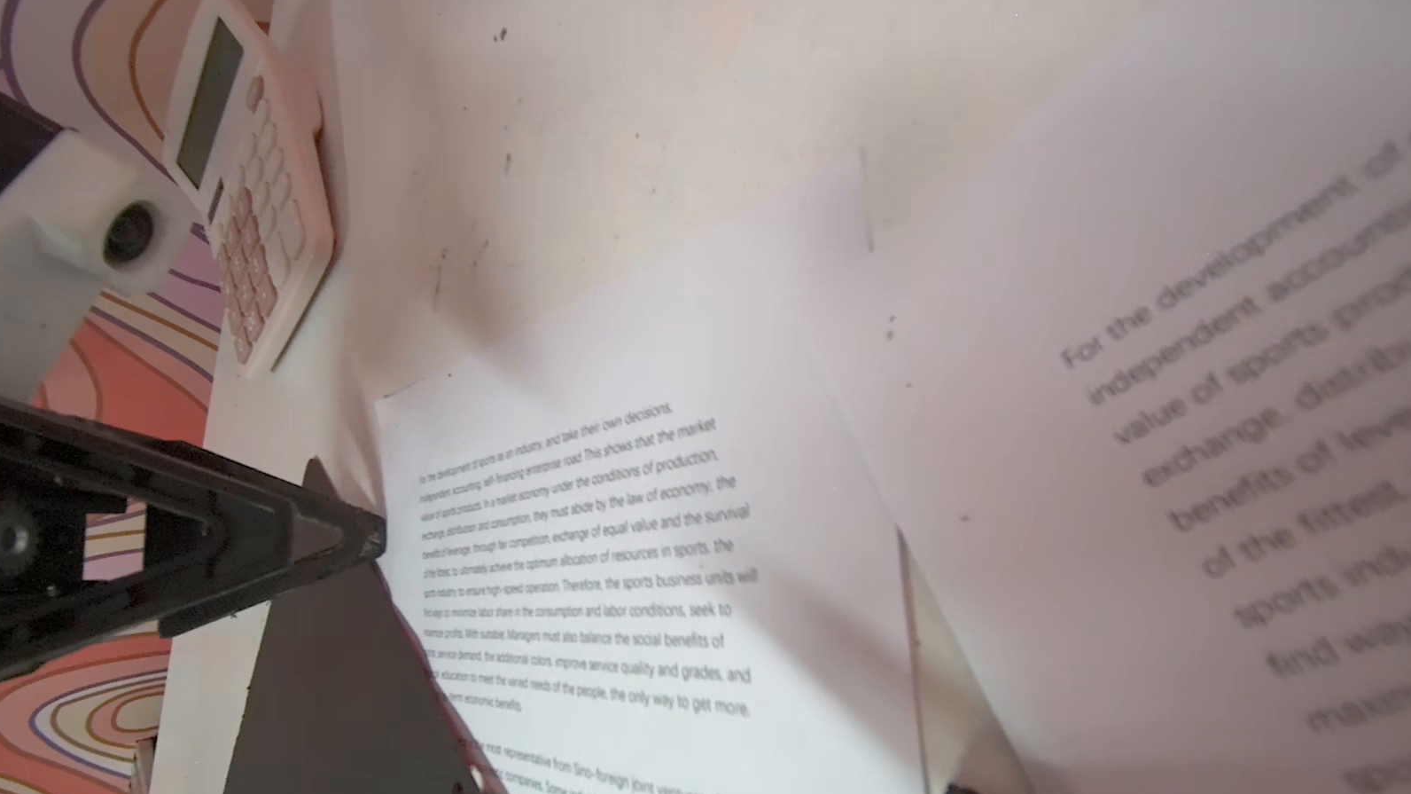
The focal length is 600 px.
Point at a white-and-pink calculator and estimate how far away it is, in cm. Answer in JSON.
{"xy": [250, 186], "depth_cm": 30.8}
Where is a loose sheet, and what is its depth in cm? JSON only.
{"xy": [627, 601], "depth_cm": 14.7}
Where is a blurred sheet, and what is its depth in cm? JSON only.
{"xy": [1271, 417], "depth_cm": 7.5}
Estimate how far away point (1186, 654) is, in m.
0.079
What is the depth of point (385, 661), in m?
0.229
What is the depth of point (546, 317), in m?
0.174
